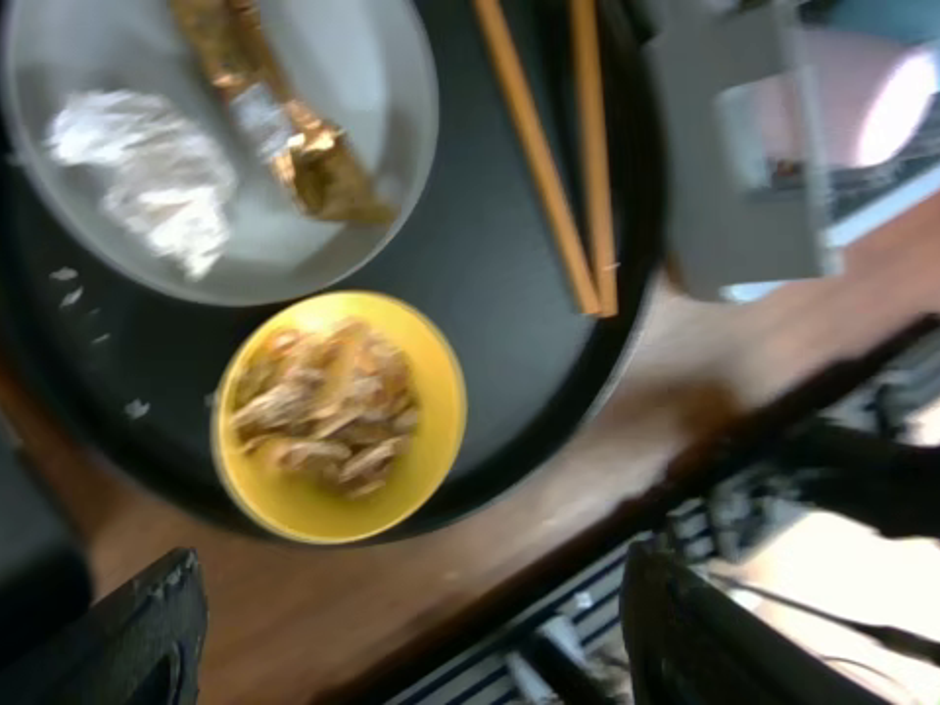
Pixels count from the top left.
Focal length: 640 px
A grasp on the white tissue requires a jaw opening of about 5.3 centimetres.
